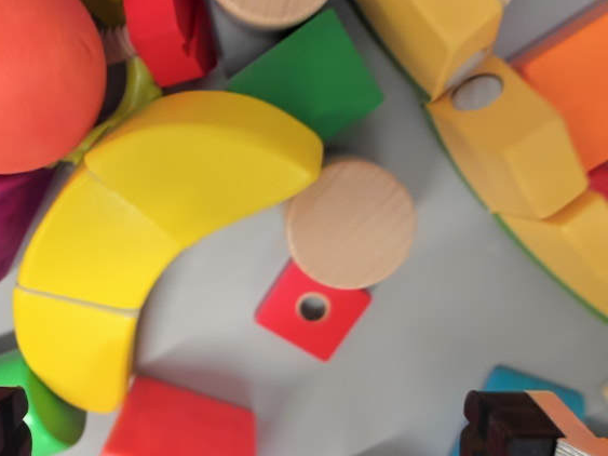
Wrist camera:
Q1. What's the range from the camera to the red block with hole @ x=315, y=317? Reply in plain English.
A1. Maybe 225 millimeters.

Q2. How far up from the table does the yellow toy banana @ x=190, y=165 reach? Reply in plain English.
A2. It's 55 millimeters tall.

